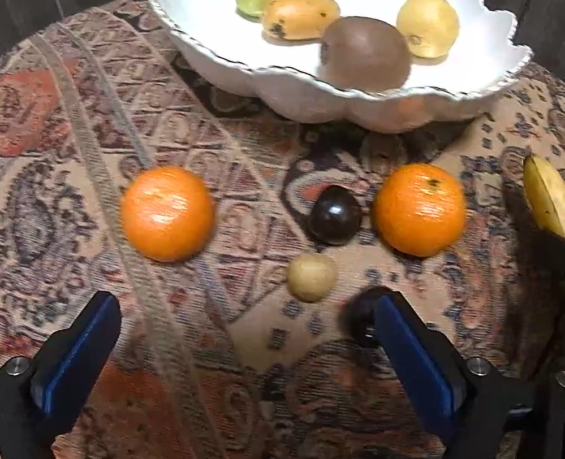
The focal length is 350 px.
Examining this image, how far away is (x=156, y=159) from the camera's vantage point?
197 mm

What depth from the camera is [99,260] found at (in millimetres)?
161

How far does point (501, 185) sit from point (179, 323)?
0.211m

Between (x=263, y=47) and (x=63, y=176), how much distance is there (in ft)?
0.579

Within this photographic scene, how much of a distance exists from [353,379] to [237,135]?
0.152 metres

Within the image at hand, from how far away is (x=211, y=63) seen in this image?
0.158 m

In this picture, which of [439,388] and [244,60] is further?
[244,60]

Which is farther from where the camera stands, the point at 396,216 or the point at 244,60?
the point at 244,60

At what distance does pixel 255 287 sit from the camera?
0.533ft

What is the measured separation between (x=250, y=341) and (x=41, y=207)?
14.5cm

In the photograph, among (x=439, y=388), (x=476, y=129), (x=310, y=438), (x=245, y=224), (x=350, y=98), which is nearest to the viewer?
(x=439, y=388)

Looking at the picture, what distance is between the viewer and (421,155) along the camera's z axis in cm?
20.7

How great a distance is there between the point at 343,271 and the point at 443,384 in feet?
0.326

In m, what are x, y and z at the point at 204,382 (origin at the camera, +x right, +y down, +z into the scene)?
(-0.032, 0.067, 0.139)

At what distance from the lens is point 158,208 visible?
143mm

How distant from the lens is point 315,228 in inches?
6.58

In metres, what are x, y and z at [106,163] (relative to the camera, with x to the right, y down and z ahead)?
(-0.109, -0.040, 0.192)

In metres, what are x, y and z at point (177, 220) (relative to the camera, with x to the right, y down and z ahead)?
(-0.045, -0.003, 0.144)

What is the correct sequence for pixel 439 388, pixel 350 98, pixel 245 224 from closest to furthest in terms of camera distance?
pixel 439 388 → pixel 350 98 → pixel 245 224

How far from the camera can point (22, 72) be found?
24.1cm

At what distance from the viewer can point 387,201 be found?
0.160 metres

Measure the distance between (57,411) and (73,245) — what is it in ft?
0.410

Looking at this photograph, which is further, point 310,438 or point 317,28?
point 317,28
